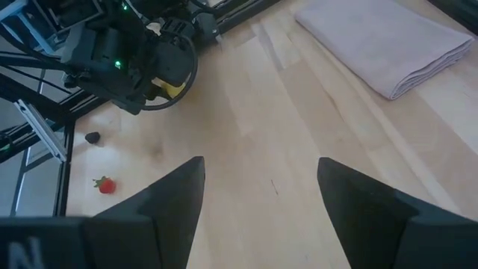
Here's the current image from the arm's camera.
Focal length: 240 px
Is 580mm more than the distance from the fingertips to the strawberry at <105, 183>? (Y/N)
Y.
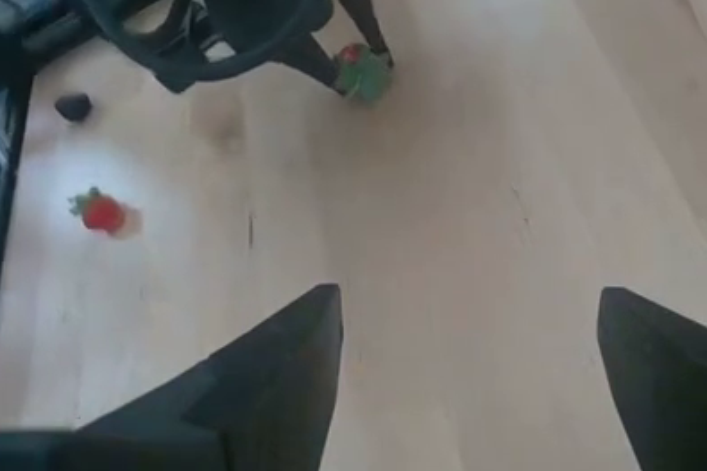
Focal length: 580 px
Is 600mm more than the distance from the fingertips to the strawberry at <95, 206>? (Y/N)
Y.
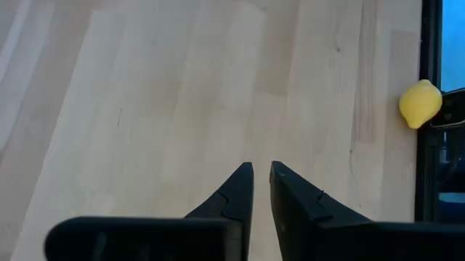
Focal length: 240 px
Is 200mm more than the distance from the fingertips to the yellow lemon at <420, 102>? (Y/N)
N.
